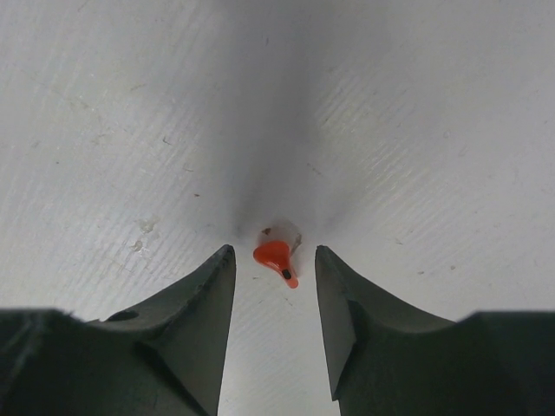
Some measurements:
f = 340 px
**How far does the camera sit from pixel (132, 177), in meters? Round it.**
0.14 meters

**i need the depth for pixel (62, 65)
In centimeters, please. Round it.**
11 centimeters

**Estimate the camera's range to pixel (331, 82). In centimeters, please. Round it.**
12 centimeters

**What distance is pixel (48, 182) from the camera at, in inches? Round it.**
5 inches

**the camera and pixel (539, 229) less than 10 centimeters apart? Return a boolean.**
false

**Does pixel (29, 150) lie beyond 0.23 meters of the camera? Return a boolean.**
false

